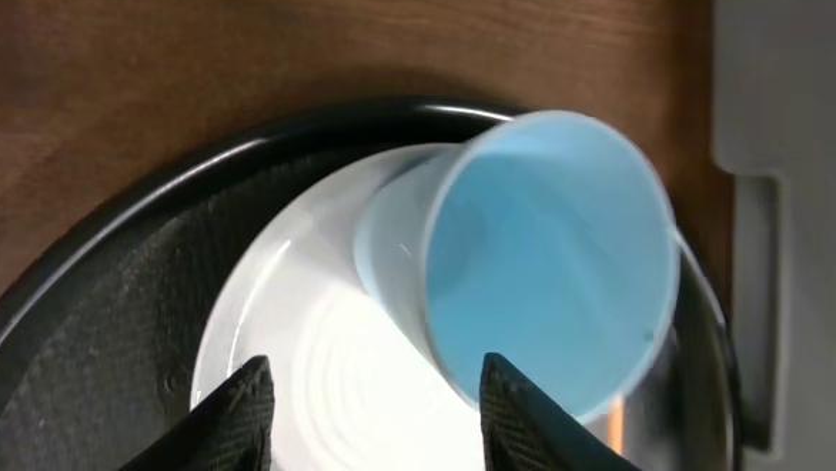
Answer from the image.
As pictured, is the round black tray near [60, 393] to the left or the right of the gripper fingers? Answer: left
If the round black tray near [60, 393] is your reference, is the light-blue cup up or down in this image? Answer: up
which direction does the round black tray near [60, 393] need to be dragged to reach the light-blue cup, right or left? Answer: right
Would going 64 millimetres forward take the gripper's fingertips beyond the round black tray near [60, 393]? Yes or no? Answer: Yes.
